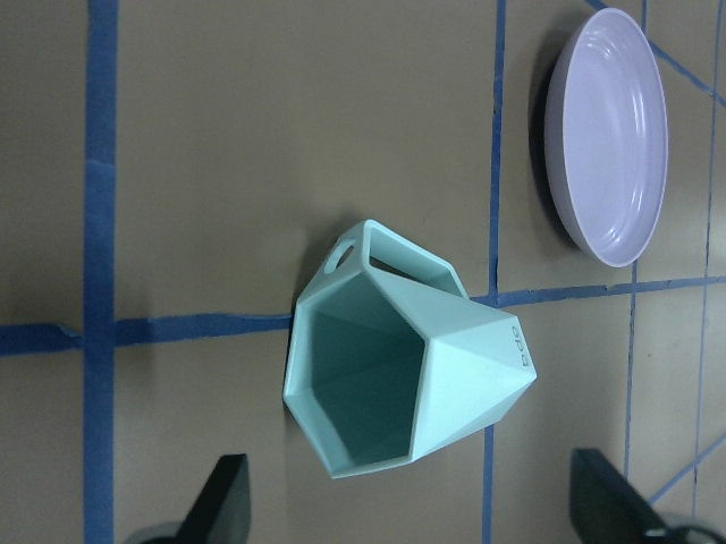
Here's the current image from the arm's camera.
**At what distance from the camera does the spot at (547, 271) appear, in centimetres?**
39.7 centimetres

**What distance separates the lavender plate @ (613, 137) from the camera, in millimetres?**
451 millimetres

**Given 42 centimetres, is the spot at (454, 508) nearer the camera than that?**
yes

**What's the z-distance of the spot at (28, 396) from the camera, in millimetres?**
169 millimetres

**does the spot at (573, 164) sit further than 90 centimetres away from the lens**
no

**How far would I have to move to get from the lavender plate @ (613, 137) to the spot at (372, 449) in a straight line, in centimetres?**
36.7 centimetres

